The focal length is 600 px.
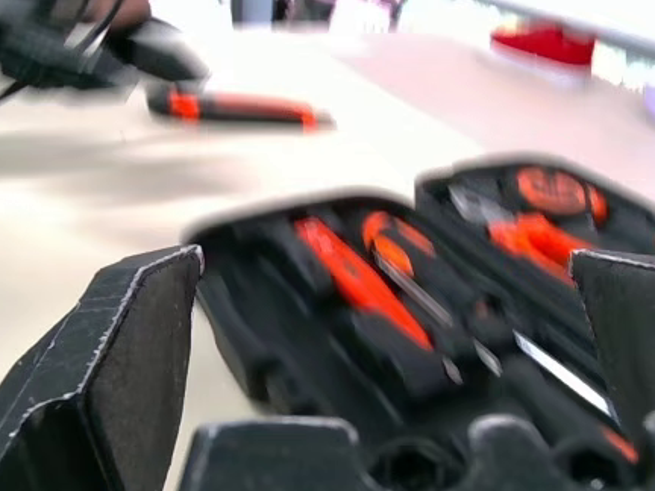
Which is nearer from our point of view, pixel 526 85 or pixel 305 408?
pixel 305 408

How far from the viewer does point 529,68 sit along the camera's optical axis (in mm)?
736

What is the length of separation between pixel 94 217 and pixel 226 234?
0.296 feet

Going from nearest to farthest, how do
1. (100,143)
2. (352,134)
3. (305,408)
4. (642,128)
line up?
(305,408)
(100,143)
(352,134)
(642,128)

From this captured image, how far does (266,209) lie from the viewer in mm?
323

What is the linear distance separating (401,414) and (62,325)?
0.603 ft

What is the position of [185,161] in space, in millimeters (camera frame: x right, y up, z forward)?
(-98, 59, 420)

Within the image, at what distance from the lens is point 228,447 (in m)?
0.049

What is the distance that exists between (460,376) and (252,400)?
0.280ft

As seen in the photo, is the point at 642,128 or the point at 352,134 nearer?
the point at 352,134

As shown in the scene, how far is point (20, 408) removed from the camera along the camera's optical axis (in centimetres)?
5.8

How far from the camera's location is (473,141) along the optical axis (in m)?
0.522

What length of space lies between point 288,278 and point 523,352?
0.115 m

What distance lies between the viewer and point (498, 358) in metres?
0.253

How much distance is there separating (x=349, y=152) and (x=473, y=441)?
0.430 meters

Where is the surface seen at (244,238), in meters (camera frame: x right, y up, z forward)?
(-0.042, 0.004, 0.309)

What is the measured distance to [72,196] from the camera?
359 millimetres

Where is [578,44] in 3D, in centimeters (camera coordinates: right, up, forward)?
(30.5, 24.5, 71.4)

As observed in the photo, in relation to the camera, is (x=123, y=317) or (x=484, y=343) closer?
(x=123, y=317)

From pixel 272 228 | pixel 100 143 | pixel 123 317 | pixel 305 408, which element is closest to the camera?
pixel 123 317

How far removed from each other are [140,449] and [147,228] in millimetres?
283

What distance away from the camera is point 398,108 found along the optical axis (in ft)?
1.899

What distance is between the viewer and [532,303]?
10.79 inches
